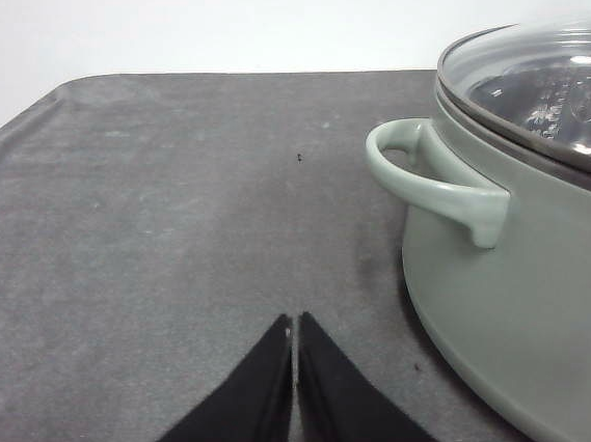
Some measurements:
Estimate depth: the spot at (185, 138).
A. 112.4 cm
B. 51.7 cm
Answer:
B
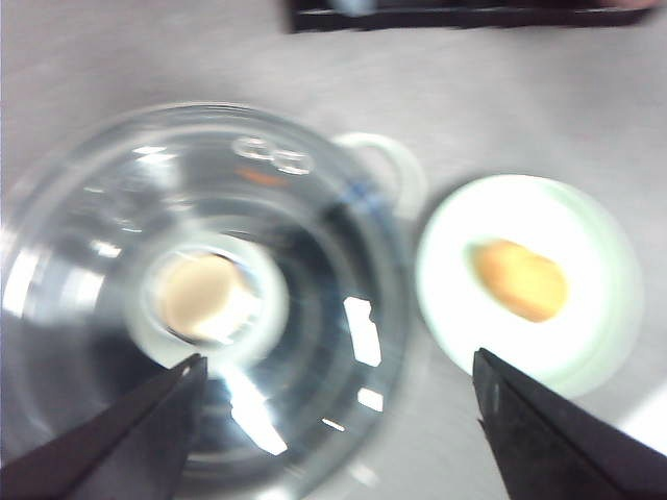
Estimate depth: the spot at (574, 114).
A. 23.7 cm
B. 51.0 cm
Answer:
B
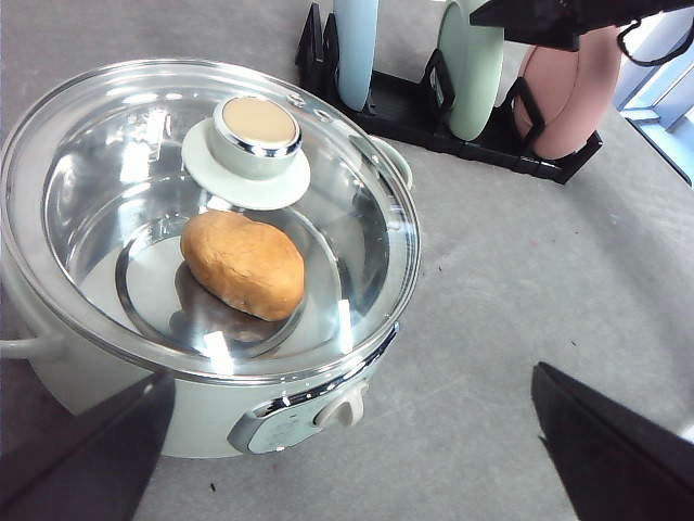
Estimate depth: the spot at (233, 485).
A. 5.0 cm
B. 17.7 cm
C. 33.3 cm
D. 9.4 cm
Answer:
C
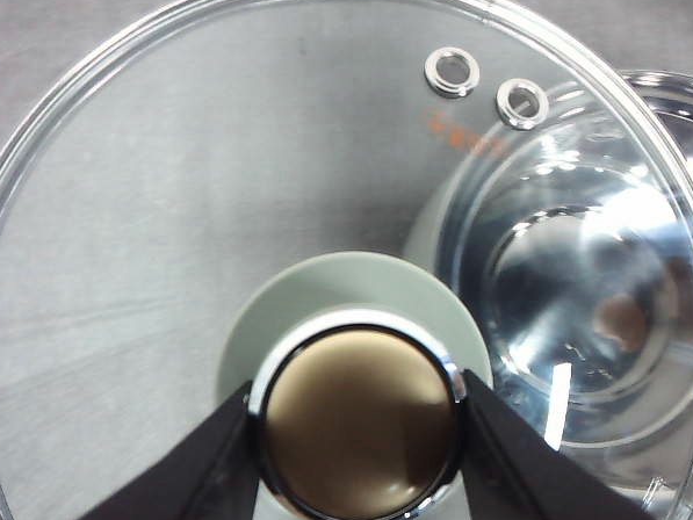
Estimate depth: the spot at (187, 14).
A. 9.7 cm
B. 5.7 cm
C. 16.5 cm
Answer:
C
